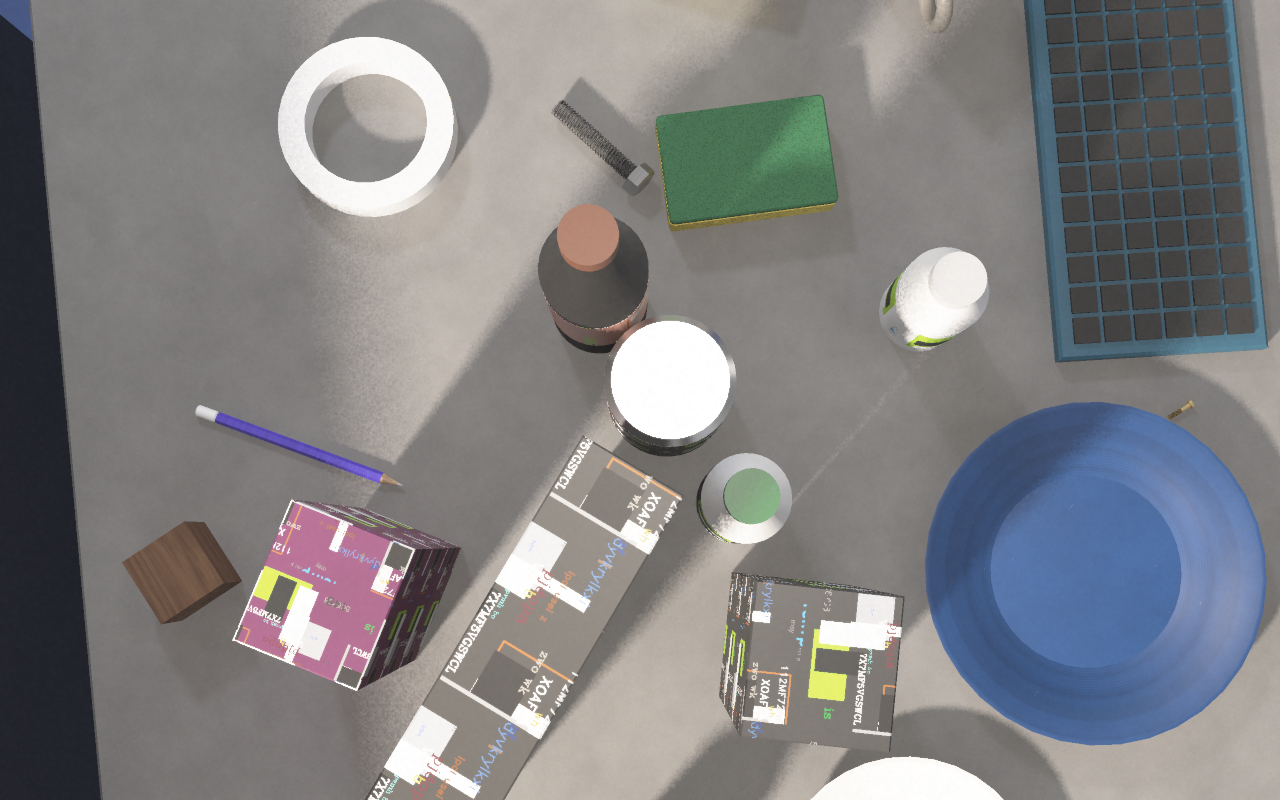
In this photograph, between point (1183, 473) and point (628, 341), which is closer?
point (628, 341)

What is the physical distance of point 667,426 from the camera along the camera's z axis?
872mm

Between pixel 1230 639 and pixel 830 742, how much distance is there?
1.064 ft

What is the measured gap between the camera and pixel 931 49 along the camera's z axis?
100.4cm

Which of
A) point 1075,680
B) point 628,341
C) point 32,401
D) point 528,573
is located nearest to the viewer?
point 528,573

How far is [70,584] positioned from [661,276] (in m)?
0.578

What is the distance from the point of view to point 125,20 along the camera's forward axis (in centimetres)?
100.5

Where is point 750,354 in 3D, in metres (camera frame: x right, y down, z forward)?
(0.069, -0.028, 0.986)

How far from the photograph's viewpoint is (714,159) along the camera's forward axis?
0.968 meters

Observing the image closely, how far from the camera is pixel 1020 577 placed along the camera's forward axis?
97.0 centimetres

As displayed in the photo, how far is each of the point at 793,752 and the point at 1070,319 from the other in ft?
1.039

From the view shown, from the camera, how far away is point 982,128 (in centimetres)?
99.9

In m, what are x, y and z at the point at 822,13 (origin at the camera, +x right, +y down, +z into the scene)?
(0.117, -0.247, 1.006)

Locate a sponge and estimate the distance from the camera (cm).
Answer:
(746, 162), 96.8 cm

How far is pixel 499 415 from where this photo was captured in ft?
3.224

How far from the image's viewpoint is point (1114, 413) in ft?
3.150

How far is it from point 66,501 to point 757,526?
26.01 inches
